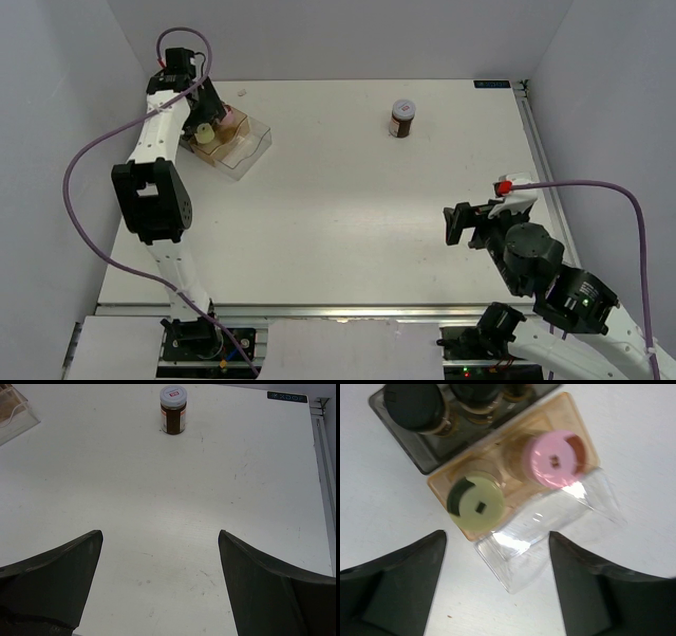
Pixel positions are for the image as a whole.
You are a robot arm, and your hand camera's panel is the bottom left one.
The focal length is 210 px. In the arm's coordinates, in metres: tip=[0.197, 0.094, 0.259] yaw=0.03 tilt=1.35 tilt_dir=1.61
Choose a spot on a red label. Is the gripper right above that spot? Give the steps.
Red label: at (174, 393)
Going straight down, the gripper lands at: (169, 584)
Error right in the picture: about 0.013 m
Error up in the picture: about 0.389 m
Picture right, in the arm's axes = (cos(yaw), sin(yaw)) = (cos(0.03), sin(0.03)) = (1.000, 0.030)
Picture up, in the arm's axes = (-sin(yaw), cos(yaw)) = (-0.030, 1.000)
Move = error right * picture right + error up * picture up = 0.013 * (1.000, 0.030) + 0.389 * (-0.030, 1.000) = (0.001, 0.389) m
New position = tip + move = (0.197, 0.094) + (0.001, 0.389) = (0.198, 0.483) m
Distance to move = sqrt(0.001^2 + 0.389^2) = 0.389 m
Lined up (within 0.02 m)? 0.389 >= 0.02, so no
